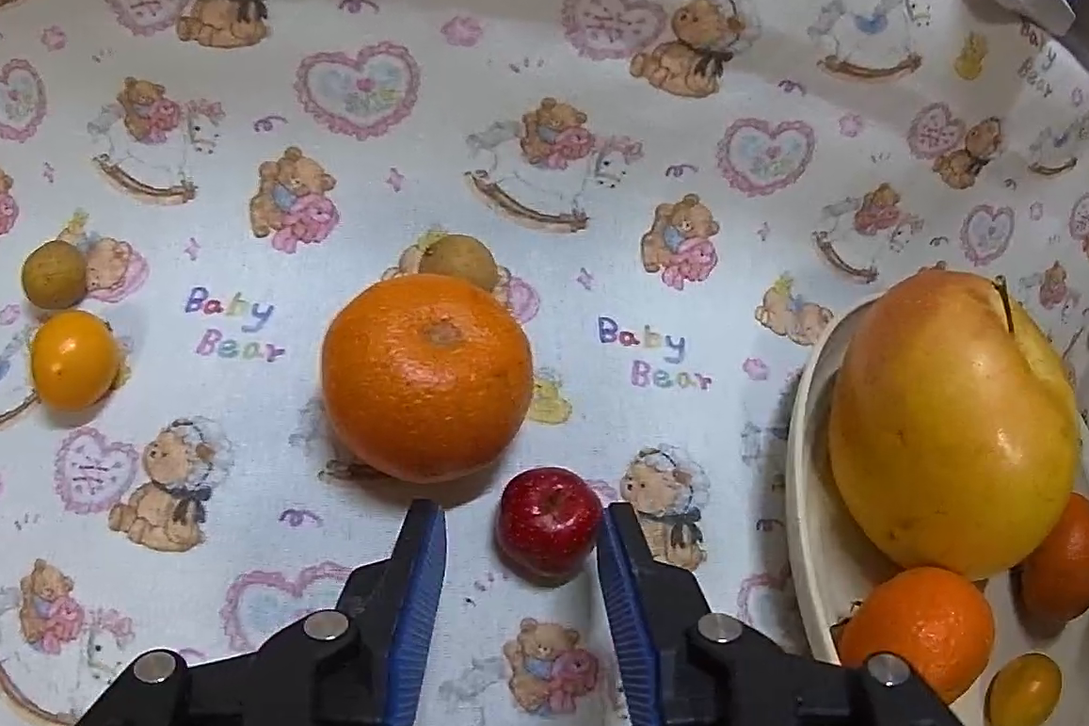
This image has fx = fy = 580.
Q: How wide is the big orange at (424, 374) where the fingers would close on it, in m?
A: 0.048 m.
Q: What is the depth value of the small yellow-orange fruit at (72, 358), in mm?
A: 122 mm.
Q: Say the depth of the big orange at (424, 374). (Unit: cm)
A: 12.1 cm.
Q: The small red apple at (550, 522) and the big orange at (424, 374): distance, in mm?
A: 44 mm.
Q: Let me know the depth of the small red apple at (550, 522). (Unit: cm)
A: 12.8 cm.
